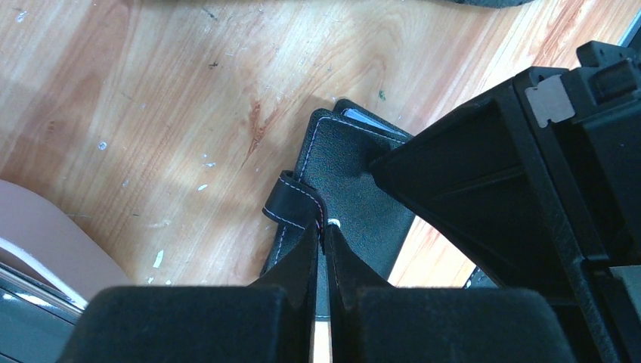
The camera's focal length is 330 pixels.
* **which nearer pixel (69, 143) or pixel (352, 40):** pixel (69, 143)
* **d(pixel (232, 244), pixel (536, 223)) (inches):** 5.0
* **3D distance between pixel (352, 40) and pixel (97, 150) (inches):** 4.6
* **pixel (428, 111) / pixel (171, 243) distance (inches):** 5.9
